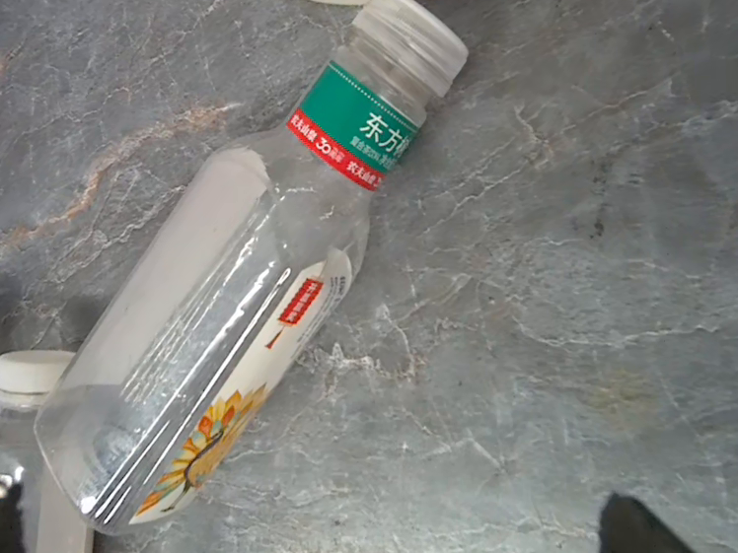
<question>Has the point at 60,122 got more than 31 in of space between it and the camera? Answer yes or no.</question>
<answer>No.</answer>
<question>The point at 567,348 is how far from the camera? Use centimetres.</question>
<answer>23.8 cm.</answer>
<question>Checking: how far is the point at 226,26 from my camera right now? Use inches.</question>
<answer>11.7 in.</answer>
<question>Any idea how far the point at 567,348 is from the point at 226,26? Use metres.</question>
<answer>0.198 m.</answer>
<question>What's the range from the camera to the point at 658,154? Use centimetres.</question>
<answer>22.4 cm.</answer>
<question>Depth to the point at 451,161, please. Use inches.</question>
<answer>10.0 in.</answer>
